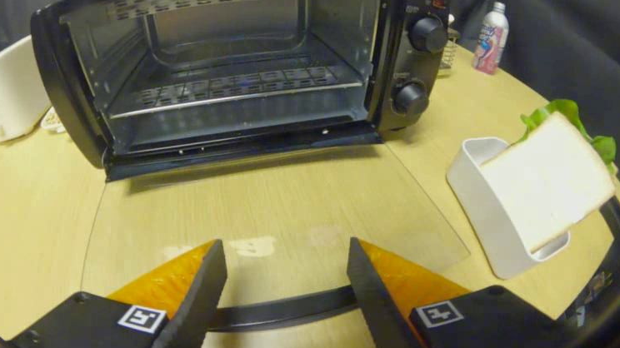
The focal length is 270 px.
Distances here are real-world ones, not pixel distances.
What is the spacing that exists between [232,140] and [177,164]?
0.054 m

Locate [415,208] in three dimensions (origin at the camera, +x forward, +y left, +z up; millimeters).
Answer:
(214, -87, -34)

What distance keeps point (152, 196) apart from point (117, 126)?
0.261 feet

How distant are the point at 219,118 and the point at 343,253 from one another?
16.6 cm

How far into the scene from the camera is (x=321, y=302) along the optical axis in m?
0.155

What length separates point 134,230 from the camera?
0.604ft

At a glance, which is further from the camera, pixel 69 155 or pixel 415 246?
pixel 69 155

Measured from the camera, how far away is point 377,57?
0.204 meters

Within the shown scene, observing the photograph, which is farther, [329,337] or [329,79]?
[329,79]

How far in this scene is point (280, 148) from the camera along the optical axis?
234mm

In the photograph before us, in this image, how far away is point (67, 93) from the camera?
12.9 cm

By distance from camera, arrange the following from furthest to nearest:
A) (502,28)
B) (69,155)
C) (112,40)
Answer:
(502,28), (69,155), (112,40)

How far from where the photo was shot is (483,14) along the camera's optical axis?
67.7 centimetres

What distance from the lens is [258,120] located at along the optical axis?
0.791ft

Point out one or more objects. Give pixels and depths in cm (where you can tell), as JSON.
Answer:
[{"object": "black glass-doored toaster oven", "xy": [243, 58]}, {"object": "white holder", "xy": [485, 208], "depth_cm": 18.2}, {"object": "counter", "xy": [18, 226]}]

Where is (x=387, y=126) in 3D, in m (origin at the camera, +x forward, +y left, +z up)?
(0.259, -0.077, 0.052)

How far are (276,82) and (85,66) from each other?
175 millimetres

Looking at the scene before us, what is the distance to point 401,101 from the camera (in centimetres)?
23.0
